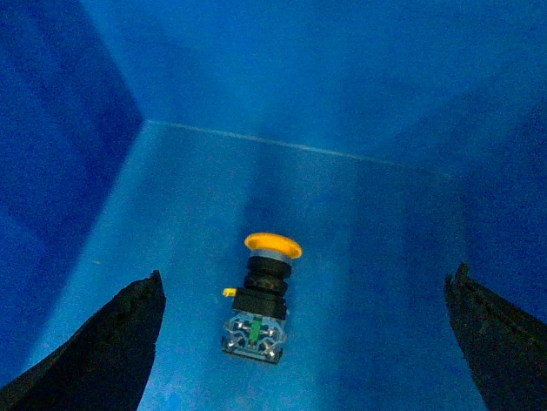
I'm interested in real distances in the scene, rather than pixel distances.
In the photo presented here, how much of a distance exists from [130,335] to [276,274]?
14.6 cm

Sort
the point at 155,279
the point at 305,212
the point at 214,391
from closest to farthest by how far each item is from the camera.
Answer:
the point at 155,279 → the point at 214,391 → the point at 305,212

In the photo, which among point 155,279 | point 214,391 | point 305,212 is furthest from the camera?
point 305,212

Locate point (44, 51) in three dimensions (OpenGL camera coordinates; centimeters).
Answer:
(-14.2, 9.5, -21.4)

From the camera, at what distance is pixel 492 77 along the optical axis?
8.61 inches

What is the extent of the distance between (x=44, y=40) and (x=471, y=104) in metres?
0.28

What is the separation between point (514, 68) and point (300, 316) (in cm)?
20.5

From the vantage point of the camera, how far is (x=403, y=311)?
23.8 centimetres

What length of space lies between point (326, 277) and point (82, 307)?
166 millimetres

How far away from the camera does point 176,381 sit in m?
0.20

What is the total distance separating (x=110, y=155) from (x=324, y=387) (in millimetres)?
242

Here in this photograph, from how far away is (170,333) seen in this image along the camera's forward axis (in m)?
0.22

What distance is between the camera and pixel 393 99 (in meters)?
0.25

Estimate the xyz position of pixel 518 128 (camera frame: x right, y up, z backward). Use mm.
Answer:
(168, 53, -235)

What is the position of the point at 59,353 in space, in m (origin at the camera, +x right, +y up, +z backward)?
(-0.043, -0.030, -0.069)

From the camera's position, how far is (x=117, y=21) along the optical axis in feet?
0.79

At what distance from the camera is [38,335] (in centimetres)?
21.3

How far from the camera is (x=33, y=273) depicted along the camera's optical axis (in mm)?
230

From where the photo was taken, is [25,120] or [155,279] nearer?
[155,279]

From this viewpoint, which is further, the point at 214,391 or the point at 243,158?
the point at 243,158

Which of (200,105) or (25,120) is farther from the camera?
(200,105)

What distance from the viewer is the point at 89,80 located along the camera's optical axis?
0.26 metres

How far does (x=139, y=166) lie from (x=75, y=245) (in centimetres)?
8.2
